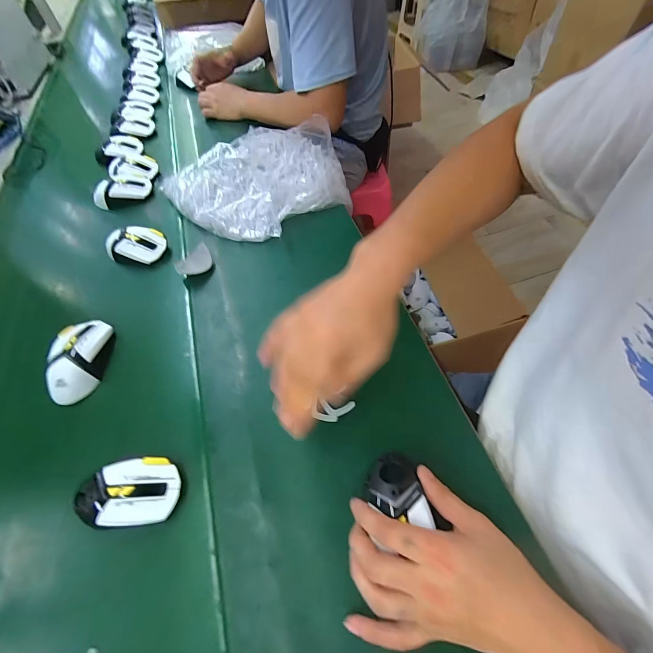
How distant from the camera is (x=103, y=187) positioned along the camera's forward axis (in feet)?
2.06

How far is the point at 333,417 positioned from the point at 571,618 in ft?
0.82

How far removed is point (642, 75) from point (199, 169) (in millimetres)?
649

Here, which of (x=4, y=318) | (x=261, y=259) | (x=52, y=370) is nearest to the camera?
(x=52, y=370)

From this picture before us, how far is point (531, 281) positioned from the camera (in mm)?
1287

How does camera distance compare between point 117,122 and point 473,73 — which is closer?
point 117,122

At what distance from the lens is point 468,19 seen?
6.236 ft

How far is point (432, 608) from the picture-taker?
0.25 metres

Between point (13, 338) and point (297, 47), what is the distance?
819 mm

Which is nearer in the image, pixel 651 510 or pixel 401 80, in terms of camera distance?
pixel 651 510

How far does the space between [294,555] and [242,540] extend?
0.06 m

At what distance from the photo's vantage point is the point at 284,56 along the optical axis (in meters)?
0.69

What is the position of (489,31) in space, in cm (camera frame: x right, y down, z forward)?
(94.2, -170.6, 185.2)

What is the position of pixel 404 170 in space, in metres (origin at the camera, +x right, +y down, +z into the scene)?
(0.418, -0.837, 1.718)

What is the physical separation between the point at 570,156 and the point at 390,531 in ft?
1.18

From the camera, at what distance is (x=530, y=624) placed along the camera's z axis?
0.23 metres

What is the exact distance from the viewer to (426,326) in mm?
897

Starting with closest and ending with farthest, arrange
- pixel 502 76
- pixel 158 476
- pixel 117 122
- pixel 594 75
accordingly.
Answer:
1. pixel 594 75
2. pixel 158 476
3. pixel 117 122
4. pixel 502 76

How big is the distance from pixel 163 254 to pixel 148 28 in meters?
1.16

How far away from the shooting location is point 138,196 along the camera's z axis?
640mm

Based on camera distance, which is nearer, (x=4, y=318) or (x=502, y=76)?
(x=4, y=318)

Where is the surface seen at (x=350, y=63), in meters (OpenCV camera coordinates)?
(0.046, -0.513, 0.624)

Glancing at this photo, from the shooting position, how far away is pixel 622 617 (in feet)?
0.89
